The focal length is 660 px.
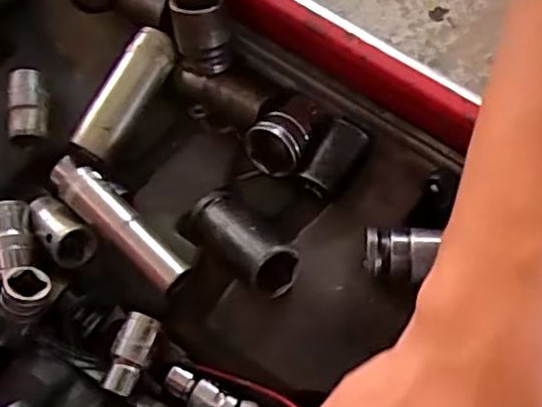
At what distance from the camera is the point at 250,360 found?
0.313 metres

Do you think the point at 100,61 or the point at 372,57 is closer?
the point at 372,57

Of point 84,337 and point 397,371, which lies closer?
point 397,371

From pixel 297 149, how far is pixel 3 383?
18.1cm

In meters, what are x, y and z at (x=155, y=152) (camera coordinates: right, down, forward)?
(-0.065, -0.029, 0.368)

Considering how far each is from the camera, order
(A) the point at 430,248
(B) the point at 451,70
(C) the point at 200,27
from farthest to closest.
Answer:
1. (B) the point at 451,70
2. (C) the point at 200,27
3. (A) the point at 430,248

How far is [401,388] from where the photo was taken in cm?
23.4

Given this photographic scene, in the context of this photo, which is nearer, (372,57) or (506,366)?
(506,366)

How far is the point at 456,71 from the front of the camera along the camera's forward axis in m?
1.096

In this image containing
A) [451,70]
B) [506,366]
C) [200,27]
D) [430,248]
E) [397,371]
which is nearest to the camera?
[506,366]

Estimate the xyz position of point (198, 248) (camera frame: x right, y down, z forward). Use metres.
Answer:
(-0.037, 0.023, 0.332)

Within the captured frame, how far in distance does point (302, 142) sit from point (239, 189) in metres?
0.044

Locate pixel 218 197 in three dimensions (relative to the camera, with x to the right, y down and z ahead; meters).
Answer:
(-0.027, -0.003, 0.336)

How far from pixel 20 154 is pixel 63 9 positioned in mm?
93

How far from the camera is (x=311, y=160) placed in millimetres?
338

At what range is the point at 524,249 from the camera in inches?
8.58

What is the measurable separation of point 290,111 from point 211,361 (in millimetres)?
135

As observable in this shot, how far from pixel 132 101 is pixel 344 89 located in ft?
0.371

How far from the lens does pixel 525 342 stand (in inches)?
8.58

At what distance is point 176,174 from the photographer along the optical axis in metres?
0.343

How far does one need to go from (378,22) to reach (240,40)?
83.9 centimetres

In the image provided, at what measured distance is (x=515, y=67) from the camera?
0.231 m

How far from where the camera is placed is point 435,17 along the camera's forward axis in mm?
1154
